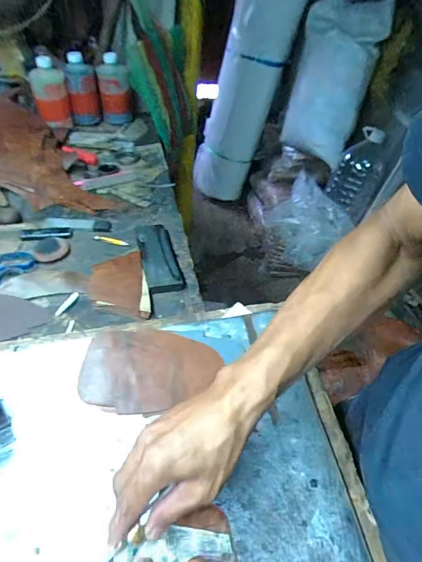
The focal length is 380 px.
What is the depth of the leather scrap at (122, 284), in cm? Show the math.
Edges: (136, 250), (136, 317)
Real size ≈ 9.7 cm
Size in pixels = 317 - 250 = 67 px
Depth = focal length * real size / size in pixels = 380 * 9.7 / 67 = 55.0 cm
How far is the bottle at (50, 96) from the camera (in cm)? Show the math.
Edges: (41, 54), (57, 128)
Real size ≈ 16.9 cm
Size in pixels = sqrt((57 - 41)^2 + (128 - 54)^2) = 76 px
Depth = focal length * real size / size in pixels = 380 * 16.9 / 76 = 84.5 cm
